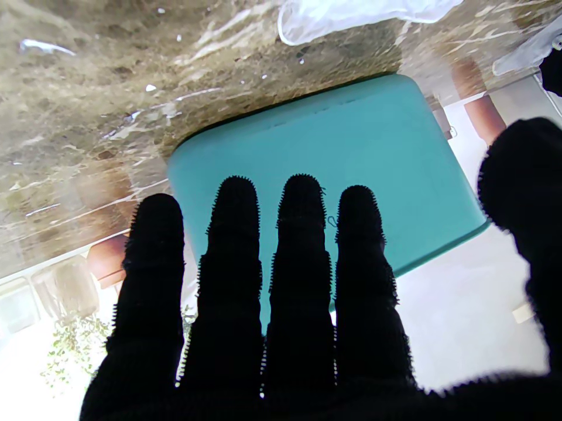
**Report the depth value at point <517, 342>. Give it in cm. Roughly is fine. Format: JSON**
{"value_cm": 61}

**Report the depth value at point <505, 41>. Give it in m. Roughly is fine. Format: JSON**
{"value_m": 0.31}

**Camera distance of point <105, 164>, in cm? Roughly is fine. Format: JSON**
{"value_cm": 22}

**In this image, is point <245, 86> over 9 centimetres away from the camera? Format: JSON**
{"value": true}

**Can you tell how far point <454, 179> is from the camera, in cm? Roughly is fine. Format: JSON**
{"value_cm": 25}

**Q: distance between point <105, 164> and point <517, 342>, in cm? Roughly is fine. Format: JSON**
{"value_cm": 77}

